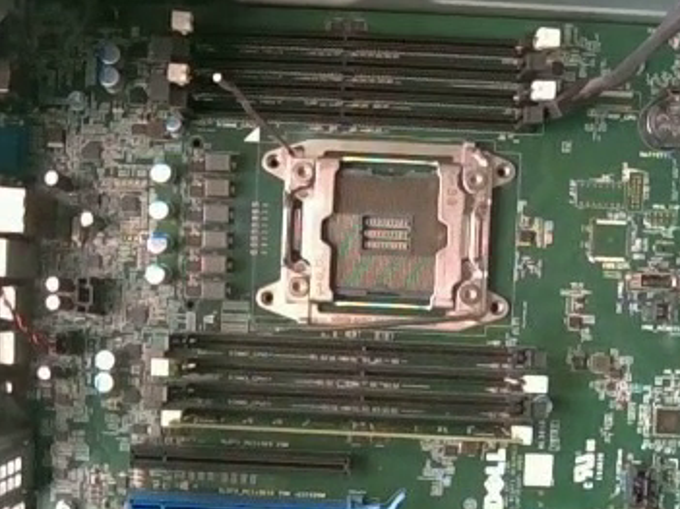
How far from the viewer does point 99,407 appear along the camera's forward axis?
0.32 metres

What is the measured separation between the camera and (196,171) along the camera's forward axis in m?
0.32

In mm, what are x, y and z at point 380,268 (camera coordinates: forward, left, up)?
(314, -17, -6)

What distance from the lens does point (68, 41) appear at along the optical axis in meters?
0.33

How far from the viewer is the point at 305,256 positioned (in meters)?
0.32

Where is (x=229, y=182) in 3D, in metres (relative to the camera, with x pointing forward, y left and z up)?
(0.317, 0.045, 0.029)

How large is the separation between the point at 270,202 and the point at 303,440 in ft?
0.33

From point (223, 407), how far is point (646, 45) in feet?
0.68

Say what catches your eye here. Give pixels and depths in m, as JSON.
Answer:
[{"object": "lighter strip", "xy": [351, 428], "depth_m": 0.311}]

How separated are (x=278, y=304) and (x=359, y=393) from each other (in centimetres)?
5.0

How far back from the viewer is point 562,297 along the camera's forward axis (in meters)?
0.31

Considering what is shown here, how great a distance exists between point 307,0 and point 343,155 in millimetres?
67

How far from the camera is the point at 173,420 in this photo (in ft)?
0.97

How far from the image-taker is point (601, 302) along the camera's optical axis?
31.3 centimetres

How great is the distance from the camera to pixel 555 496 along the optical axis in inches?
12.14
